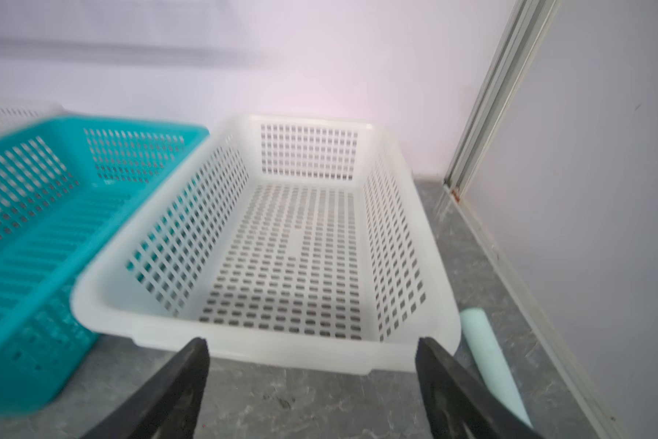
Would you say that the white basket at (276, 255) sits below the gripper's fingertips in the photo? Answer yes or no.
no
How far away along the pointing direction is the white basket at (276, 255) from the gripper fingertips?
202 mm
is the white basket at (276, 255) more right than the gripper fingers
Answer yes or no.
no
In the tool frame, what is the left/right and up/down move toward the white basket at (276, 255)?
42 mm left; 106 mm down
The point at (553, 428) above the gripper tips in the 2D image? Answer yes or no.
no
